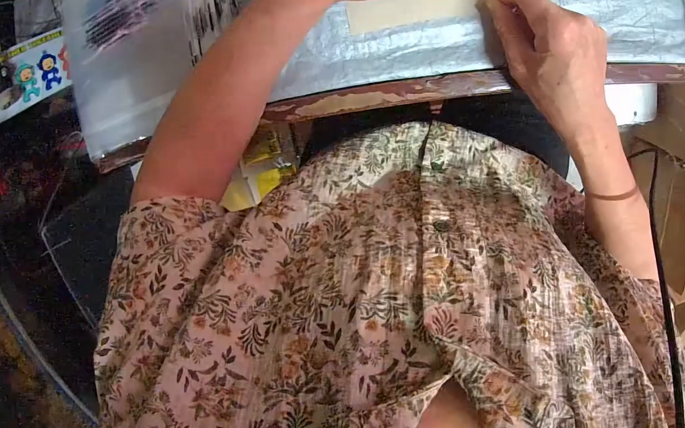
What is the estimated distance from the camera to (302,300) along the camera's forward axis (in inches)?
8.40

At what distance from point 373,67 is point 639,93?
931mm

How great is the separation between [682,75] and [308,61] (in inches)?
15.15

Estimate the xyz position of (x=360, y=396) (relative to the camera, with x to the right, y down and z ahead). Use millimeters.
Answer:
(6, 97, 165)

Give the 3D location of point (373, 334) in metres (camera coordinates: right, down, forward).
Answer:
(0.015, 0.069, 0.190)

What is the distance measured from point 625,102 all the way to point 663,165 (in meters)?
0.233

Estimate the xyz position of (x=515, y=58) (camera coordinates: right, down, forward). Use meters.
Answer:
(0.129, -0.118, 0.221)

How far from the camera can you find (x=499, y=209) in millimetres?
282

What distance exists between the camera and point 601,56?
0.611 feet

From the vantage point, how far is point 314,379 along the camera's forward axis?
0.583 ft

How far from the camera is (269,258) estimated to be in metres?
0.238

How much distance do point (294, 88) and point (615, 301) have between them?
34.5cm

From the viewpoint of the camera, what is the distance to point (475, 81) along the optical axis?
0.856ft

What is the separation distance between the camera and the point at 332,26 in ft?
0.880

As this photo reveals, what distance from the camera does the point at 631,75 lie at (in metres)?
0.221

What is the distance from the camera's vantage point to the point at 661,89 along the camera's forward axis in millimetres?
629
